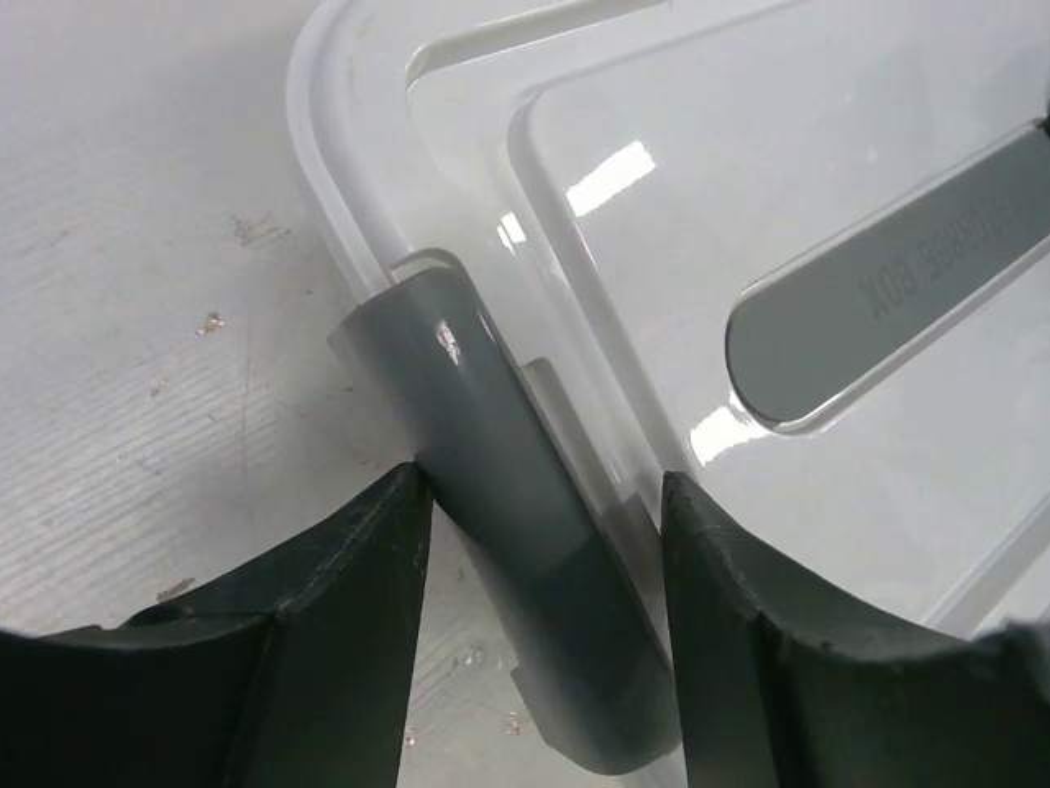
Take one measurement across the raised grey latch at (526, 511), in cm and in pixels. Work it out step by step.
True size ≈ 2.2 cm
Endpoints: (468, 544), (576, 485)
Size in the image = √((576 − 468)² + (544 − 485)²) = 123 px
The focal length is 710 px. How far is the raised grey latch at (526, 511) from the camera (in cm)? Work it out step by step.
Distance = focal length × true size ÷ size in the image = 710 × 2.2 ÷ 123 = 12.7 cm
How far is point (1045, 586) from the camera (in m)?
0.192
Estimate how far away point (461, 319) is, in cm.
12.4
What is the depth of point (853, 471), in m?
0.170
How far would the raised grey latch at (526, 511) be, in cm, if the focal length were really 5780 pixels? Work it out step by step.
Distance = focal length × true size ÷ size in the image = 5780 × 2.2 ÷ 123 = 103.4 cm
